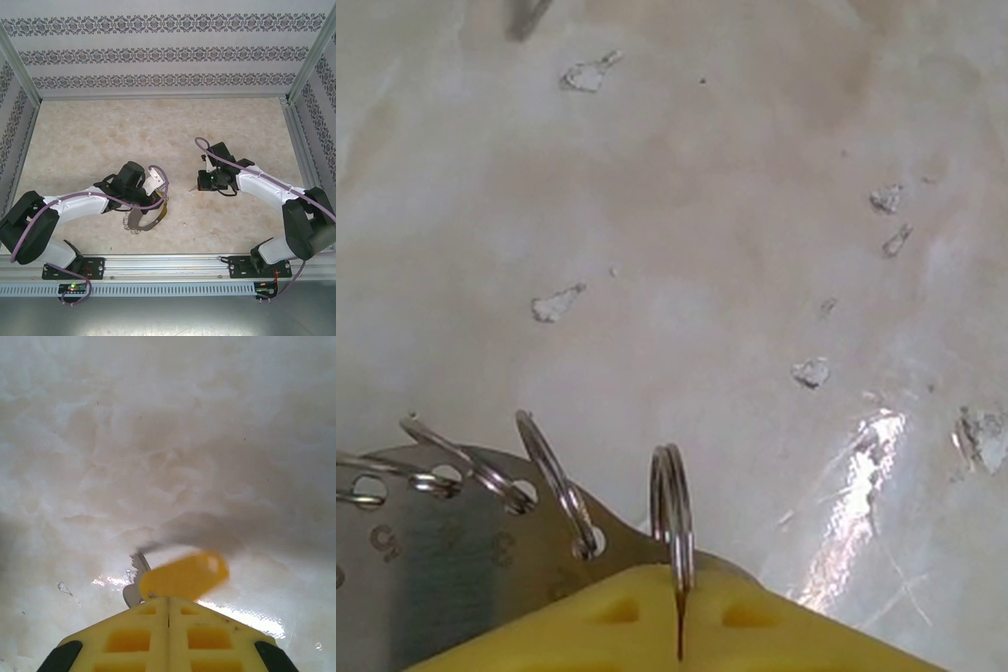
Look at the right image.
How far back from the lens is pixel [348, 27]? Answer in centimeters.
17
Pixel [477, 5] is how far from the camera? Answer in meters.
0.18
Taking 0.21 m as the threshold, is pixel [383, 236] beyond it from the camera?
no
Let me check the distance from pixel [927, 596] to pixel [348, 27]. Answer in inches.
6
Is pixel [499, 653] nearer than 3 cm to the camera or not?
no
